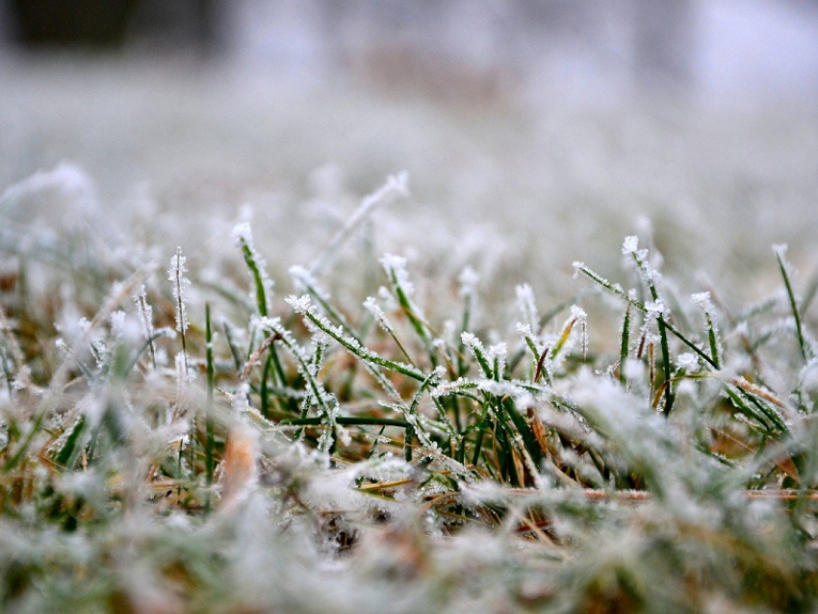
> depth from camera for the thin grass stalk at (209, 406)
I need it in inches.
7.0 inches
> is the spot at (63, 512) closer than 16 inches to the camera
Yes
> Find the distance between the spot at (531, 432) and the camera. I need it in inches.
7.6 inches
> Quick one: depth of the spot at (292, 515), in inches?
7.3 inches
